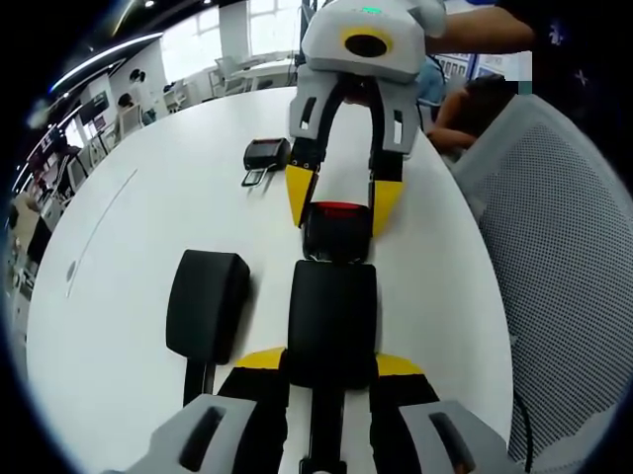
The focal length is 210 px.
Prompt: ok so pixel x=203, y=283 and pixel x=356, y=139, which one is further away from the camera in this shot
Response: pixel x=356, y=139

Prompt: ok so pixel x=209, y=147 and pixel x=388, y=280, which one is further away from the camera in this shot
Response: pixel x=209, y=147

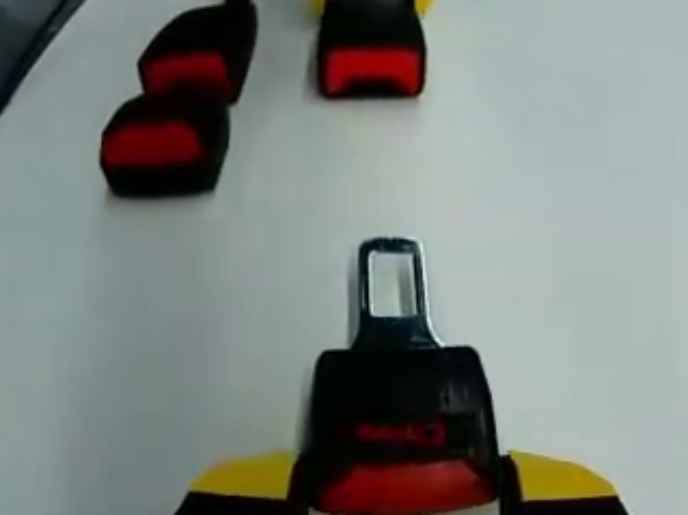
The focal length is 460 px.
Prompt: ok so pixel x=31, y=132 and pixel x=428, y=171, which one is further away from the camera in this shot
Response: pixel x=31, y=132

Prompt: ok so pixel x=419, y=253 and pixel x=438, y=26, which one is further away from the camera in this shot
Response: pixel x=438, y=26

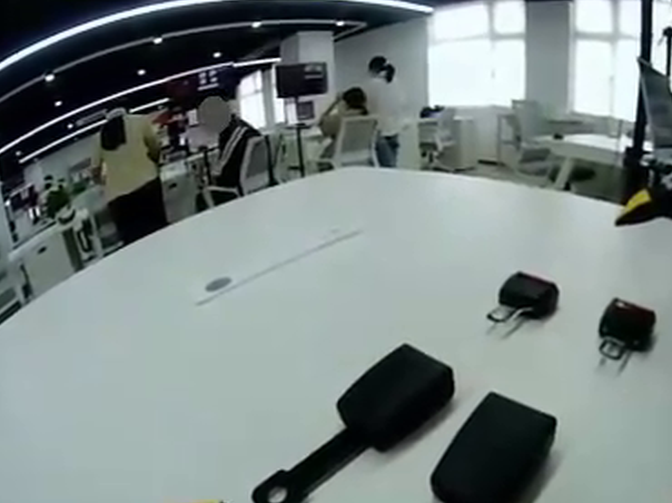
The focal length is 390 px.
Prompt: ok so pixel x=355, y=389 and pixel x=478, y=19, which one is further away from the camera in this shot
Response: pixel x=478, y=19

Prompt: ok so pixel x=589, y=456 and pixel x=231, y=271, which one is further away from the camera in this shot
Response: pixel x=231, y=271

